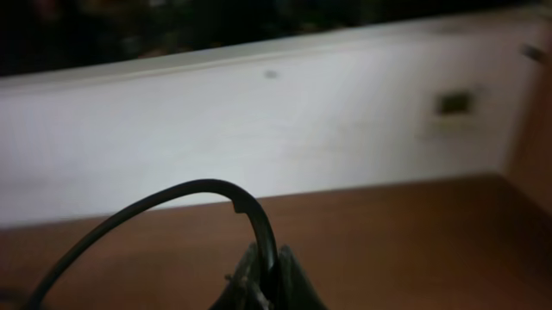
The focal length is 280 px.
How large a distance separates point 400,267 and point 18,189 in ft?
3.158

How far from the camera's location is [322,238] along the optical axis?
0.634 m

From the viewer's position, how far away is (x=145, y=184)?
0.748 m

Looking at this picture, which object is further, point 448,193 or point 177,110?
point 448,193

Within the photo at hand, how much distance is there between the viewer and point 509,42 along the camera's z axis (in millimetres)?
589

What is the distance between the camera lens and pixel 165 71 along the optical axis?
1.967ft

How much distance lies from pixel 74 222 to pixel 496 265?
3.352 feet

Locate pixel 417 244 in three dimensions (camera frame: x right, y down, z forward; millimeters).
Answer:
(303, 192, 588)

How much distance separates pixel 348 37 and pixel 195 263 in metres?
0.593

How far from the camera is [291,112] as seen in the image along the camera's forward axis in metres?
0.657

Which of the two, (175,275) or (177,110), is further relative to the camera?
(177,110)

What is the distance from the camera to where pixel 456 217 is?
0.640m

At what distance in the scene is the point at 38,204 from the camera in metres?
0.772

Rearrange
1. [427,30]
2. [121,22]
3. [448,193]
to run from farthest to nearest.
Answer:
[448,193], [121,22], [427,30]

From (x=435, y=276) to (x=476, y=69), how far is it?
17.89 inches

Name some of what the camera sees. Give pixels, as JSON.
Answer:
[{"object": "long cable", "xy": [207, 184]}]

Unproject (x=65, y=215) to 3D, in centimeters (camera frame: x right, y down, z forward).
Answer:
(-59.5, 17.6, 79.5)

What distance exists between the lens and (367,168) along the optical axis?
74.4cm
